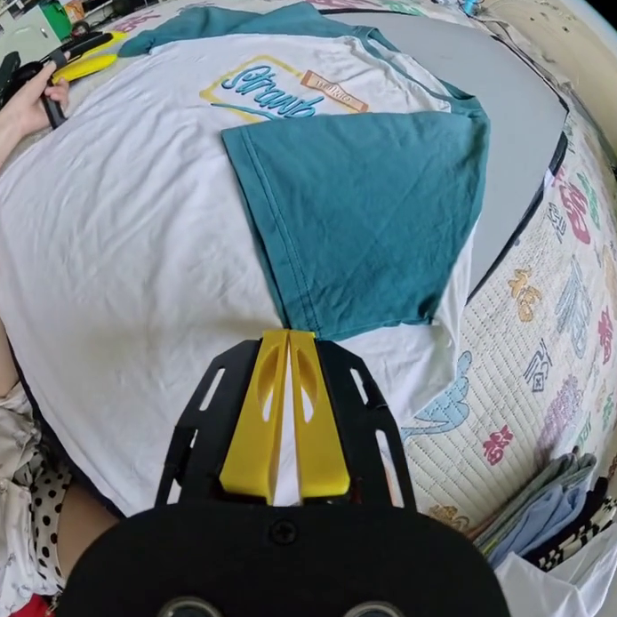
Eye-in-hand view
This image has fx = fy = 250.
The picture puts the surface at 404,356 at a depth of 0.343 meters.
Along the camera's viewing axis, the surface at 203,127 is 0.330 meters out.
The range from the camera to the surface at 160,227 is 0.304 meters.
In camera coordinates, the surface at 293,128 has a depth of 0.350 meters.
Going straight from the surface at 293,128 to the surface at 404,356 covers 0.387 meters.
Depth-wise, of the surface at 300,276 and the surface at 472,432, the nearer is the surface at 300,276.
